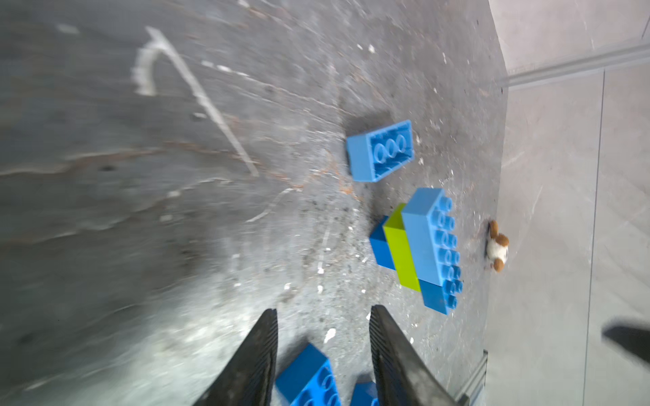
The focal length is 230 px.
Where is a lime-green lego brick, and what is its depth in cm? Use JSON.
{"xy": [393, 227], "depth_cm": 17.5}
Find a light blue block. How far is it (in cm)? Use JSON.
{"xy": [430, 224], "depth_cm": 15.2}
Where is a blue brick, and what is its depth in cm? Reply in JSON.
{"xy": [380, 150], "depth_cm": 17.0}
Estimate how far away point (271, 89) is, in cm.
12.8
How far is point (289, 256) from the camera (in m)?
0.143
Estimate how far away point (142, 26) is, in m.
0.088
